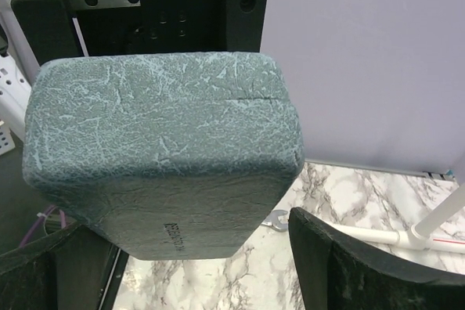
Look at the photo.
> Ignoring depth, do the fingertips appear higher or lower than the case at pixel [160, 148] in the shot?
In the shot, the fingertips appear lower than the case at pixel [160, 148].
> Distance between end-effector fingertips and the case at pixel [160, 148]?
The fingertips are 0.088 m from the case at pixel [160, 148].
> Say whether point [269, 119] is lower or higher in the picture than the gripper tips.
In the picture, point [269, 119] appears higher than the gripper tips.
